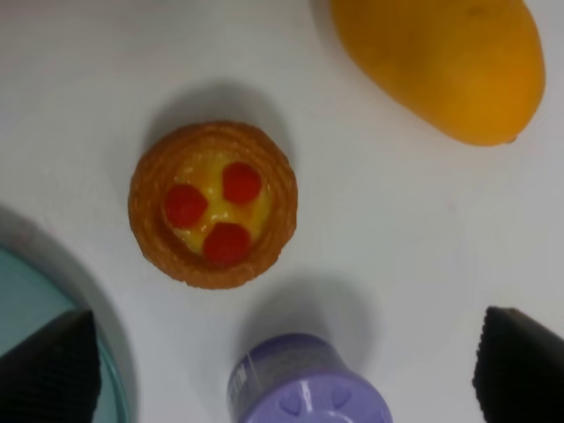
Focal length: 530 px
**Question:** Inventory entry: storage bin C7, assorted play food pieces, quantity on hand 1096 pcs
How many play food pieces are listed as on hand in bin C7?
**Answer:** 1096 pcs

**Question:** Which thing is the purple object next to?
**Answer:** The purple object is next to the small round pastry with red spots on top.

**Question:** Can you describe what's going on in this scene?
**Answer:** A few colourful objects sit on a pale surface, seen from above. There is a small round pastry-like item with red spots, a yellow-orange fruit-shaped item, a purple object and part of a teal round item. Two dark, blurry shapes, probably gripper fingers, reach in from the left and right edges.

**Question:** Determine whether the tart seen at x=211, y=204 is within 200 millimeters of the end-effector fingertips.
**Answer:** yes

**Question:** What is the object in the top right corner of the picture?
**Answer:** A yellow-orange fruit, possibly a toy mango

